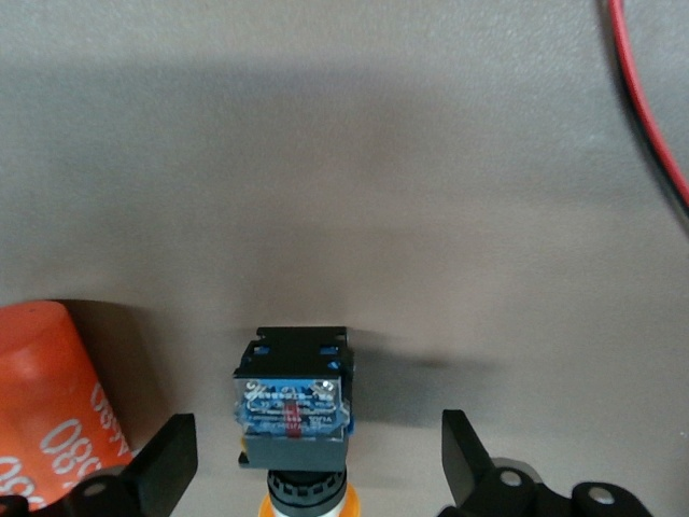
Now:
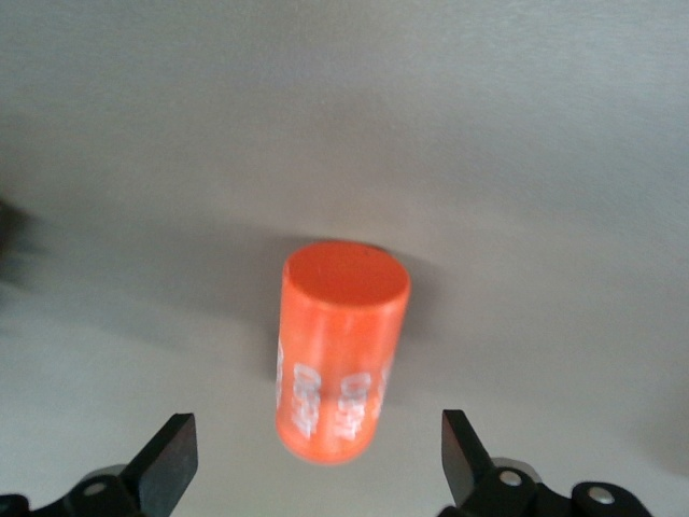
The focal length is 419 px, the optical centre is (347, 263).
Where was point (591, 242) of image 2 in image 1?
[286, 243]
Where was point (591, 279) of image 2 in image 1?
[316, 286]
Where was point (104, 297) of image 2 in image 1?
out of view
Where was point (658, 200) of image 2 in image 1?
[330, 173]
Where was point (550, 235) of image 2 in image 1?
[234, 245]
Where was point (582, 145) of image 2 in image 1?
[200, 133]
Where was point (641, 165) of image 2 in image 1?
[281, 137]
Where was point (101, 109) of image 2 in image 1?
out of view
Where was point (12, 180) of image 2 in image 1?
out of view
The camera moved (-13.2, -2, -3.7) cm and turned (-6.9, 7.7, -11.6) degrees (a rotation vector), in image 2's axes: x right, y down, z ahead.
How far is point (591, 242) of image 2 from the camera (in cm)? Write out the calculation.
Match in image 1: (286, 243)
Lens distortion: small
Without the rotation = (286, 243) rotated by (6.9, -7.7, 11.6) degrees = (237, 173)
Disparity in x = 237 - 591 = -354 px
Pixels from centre = 237 - 347 = -110 px
Depth = (focal length × move right - pixels from centre × move ahead) / disparity = (419 × (-13.2) - (-110) × (-3.7)) / (-354) = (-5530.8 - 407) / (-354) = -5937.8 / (-354) = 16.8 cm
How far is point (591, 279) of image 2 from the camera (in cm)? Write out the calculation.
Match in image 1: (316, 286)
Lens distortion: small
Without the rotation = (316, 286) rotated by (6.9, -7.7, 11.6) degrees = (260, 223)
Disparity in x = 260 - 591 = -331 px
Pixels from centre = 260 - 347 = -87 px
Depth = (focal length × move right - pixels from centre × move ahead) / disparity = (419 × (-13.2) - (-87) × (-3.7)) / (-331) = (-5530.8 - 321.9) / (-331) = -5852.7 / (-331) = 17.7 cm
